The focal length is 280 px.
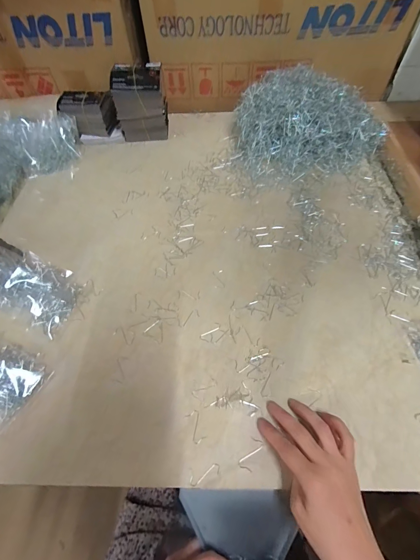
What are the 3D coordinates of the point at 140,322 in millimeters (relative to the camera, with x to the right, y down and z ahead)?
(-102, 62, 412)

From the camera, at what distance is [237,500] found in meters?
0.316

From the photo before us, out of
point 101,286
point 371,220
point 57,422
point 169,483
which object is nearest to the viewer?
point 169,483

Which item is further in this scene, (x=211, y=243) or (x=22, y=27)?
(x=22, y=27)

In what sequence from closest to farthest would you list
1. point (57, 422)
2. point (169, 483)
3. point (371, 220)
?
1. point (169, 483)
2. point (57, 422)
3. point (371, 220)

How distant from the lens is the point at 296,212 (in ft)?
1.705

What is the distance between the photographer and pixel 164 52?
2.038 ft

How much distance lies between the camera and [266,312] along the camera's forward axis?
16.40 inches

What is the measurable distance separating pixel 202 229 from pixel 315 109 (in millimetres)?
321

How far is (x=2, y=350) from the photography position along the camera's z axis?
14.82 inches

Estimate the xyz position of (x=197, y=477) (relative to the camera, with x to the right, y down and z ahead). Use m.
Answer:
(-0.014, 0.221, 0.312)

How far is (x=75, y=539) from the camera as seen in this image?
807 mm

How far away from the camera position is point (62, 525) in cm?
82.2

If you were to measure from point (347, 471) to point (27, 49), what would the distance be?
3.132ft

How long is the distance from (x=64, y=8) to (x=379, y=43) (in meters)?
0.669

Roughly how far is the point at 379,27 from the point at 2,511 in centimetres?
162.2

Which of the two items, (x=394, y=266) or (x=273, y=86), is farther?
(x=273, y=86)

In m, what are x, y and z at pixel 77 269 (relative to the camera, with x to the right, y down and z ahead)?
(-0.222, -0.017, 0.467)

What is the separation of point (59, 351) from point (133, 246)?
0.201 m

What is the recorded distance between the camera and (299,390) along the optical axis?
358 millimetres

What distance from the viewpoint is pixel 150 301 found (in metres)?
0.430

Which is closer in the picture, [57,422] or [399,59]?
[57,422]

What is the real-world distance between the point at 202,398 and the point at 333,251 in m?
0.319
